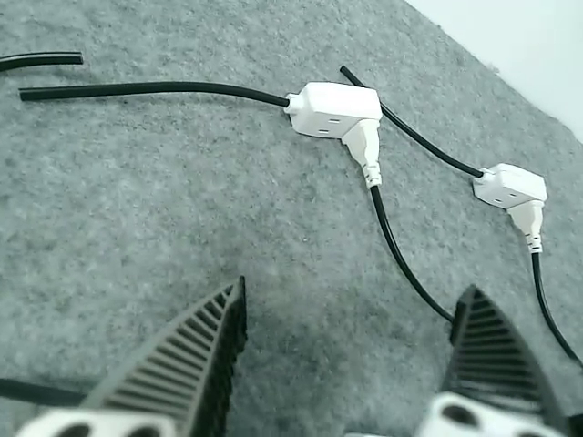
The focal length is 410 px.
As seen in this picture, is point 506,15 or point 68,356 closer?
point 68,356

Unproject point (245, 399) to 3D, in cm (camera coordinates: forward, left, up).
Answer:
(16.2, 1.7, -7.0)

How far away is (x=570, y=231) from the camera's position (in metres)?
0.31

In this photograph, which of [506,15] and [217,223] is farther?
[506,15]

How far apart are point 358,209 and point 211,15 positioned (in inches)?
5.05

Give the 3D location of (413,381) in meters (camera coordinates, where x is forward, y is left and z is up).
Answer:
(0.202, -0.061, -0.079)

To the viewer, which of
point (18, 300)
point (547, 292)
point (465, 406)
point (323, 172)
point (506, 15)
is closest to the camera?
point (465, 406)

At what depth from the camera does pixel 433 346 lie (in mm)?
214

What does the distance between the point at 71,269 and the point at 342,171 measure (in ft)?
0.46

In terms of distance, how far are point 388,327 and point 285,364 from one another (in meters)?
0.06

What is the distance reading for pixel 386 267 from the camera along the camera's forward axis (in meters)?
0.22

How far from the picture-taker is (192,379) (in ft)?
0.29

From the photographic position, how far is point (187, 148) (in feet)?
0.60

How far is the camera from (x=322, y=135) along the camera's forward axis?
0.734 ft

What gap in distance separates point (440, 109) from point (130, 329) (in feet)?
0.80

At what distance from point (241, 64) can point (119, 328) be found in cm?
14.3

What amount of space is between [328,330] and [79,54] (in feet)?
0.52

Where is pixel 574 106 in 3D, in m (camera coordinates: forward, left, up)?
(0.371, -0.257, 0.103)

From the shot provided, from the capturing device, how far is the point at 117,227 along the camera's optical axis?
0.16 m

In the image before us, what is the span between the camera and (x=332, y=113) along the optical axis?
208mm

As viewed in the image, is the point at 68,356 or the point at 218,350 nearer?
the point at 218,350

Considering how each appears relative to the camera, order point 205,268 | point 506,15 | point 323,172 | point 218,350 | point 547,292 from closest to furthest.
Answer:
point 218,350 → point 205,268 → point 323,172 → point 547,292 → point 506,15

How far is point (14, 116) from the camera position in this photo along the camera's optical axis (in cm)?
15.5
